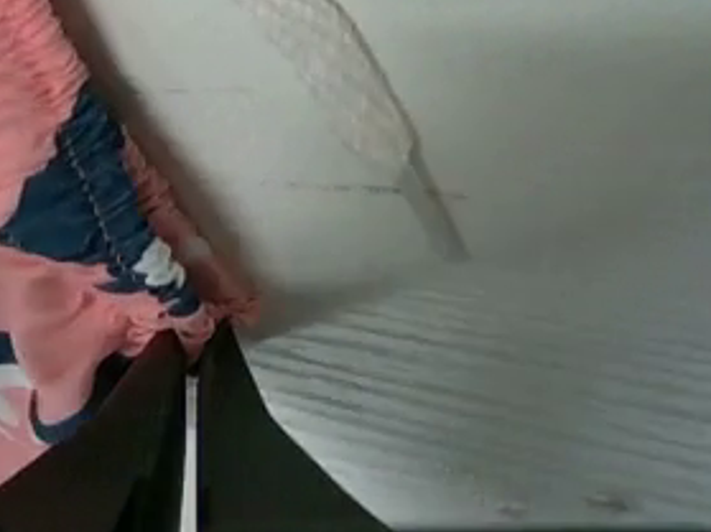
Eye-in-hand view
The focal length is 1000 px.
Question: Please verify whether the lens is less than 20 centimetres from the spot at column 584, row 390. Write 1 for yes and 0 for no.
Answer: 1

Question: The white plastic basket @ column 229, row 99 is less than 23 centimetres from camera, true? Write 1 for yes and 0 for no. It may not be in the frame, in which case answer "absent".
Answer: absent

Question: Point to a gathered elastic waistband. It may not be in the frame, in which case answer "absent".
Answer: column 62, row 151

